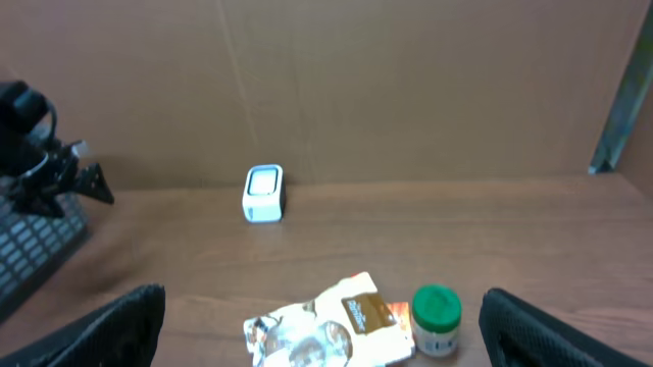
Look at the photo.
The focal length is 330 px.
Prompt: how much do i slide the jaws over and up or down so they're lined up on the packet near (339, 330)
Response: Right 2.1 cm / down 32.3 cm.

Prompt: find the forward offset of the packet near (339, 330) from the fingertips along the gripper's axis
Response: Approximately 27.3 cm.

